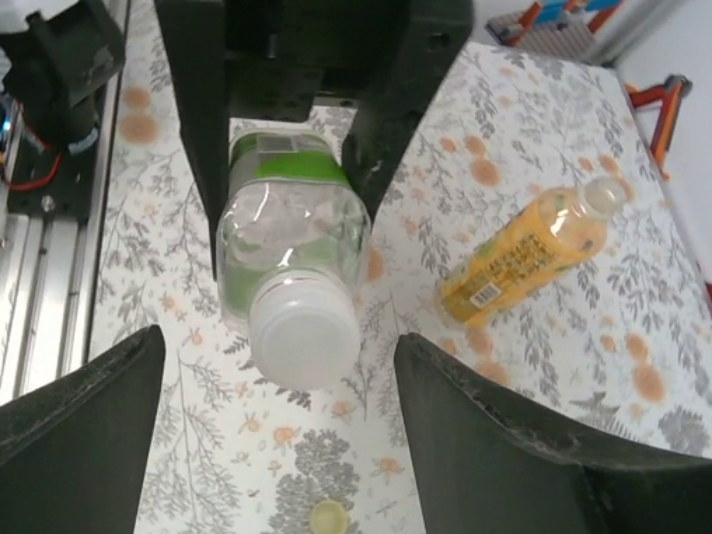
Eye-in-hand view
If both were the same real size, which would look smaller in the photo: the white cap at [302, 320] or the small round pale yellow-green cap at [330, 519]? The small round pale yellow-green cap
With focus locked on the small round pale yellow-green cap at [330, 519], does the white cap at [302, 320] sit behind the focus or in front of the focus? In front of the focus
